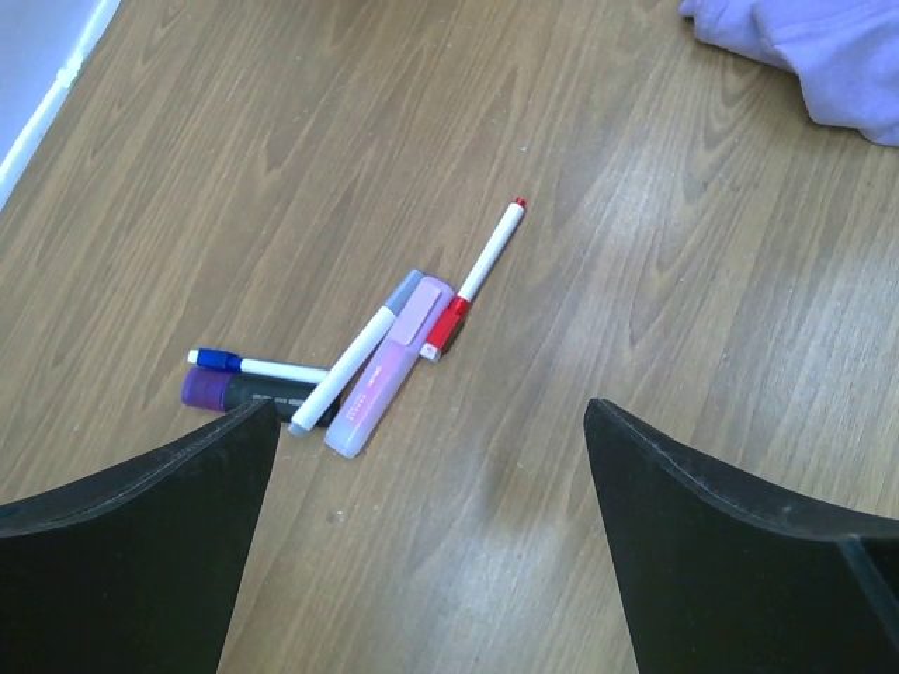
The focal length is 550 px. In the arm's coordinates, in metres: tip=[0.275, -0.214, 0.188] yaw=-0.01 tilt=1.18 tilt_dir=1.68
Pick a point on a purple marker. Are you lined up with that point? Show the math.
Purple marker: pixel (391, 364)
Going straight down, the gripper lands at: (527, 459)
Offset right in the image ≈ -0.076 m
Offset up in the image ≈ 0.055 m
Image right, in the arm's axes = (cos(yaw), sin(yaw)) = (cos(-0.01), sin(-0.01)) = (1.000, -0.010)
Image up, in the arm's axes = (-sin(yaw), cos(yaw)) = (0.010, 1.000)
Move = offset right × image right + offset up × image up = -0.076 × (1.000, -0.010) + 0.055 × (0.010, 1.000) = (-0.075, 0.056) m
New position = tip + move = (0.275, -0.214) + (-0.075, 0.056) = (0.200, -0.158) m
Length of the move = √((-0.075)² + 0.056²) = 0.094 m
Lined up (within 0.02 m)? 0.094 ≥ 0.02, so no
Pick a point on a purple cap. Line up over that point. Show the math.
Purple cap: pixel (204, 386)
Going straight down, the gripper lands at: (527, 459)
Offset right in the image ≈ -0.202 m
Offset up in the image ≈ 0.048 m
Image right, in the arm's axes = (cos(yaw), sin(yaw)) = (cos(-0.01), sin(-0.01)) = (1.000, -0.010)
Image up, in the arm's axes = (-sin(yaw), cos(yaw)) = (0.010, 1.000)
Move = offset right × image right + offset up × image up = -0.202 × (1.000, -0.010) + 0.048 × (0.010, 1.000) = (-0.202, 0.050) m
New position = tip + move = (0.275, -0.214) + (-0.202, 0.050) = (0.073, -0.164) m
Length of the move = √((-0.202)² + 0.050²) = 0.208 m
Lined up before moving (within 0.02 m)? 0.208 ≥ 0.02, so no
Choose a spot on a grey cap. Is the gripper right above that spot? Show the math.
Grey cap: pixel (403, 291)
Going straight down, the gripper lands at: (527, 459)
Offset right in the image ≈ -0.069 m
Offset up in the image ≈ 0.100 m
Image right, in the arm's axes = (cos(yaw), sin(yaw)) = (cos(-0.01), sin(-0.01)) = (1.000, -0.010)
Image up, in the arm's axes = (-sin(yaw), cos(yaw)) = (0.010, 1.000)
Move = offset right × image right + offset up × image up = -0.069 × (1.000, -0.010) + 0.100 × (0.010, 1.000) = (-0.068, 0.101) m
New position = tip + move = (0.275, -0.214) + (-0.068, 0.101) = (0.207, -0.113) m
Length of the move = √((-0.068)² + 0.101²) = 0.122 m
Lined up (within 0.02 m)? 0.122 ≥ 0.02, so no
